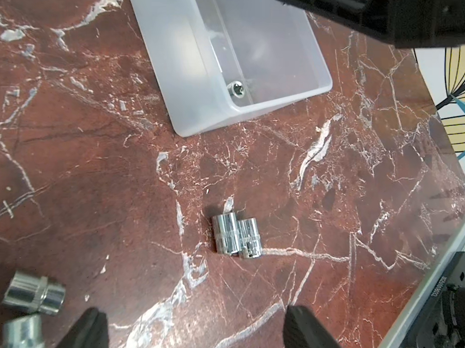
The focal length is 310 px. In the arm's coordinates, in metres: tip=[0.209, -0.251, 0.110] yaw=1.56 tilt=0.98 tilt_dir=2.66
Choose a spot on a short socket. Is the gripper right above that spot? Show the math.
Short socket: at (225, 224)
Going straight down, the gripper lands at: (95, 297)
Gap right in the picture ~ 0.081 m
Gap up in the picture ~ 0.042 m
Picture right, in the arm's axes = (cos(yaw), sin(yaw)) = (cos(1.56), sin(1.56)) = (0.011, 1.000)
Picture up, in the arm's axes = (-sin(yaw), cos(yaw)) = (-1.000, 0.011)
Move = gap right * picture right + gap up * picture up = 0.081 * (0.011, 1.000) + 0.042 * (-1.000, 0.011) = (-0.041, 0.081) m
Target = tip + move = (0.209, -0.251) + (-0.041, 0.081) = (0.168, -0.170) m
Length of the move = sqrt((-0.041)**2 + 0.081**2) = 0.091 m
Lined up (within 0.02 m)? 0.091 >= 0.02, so no
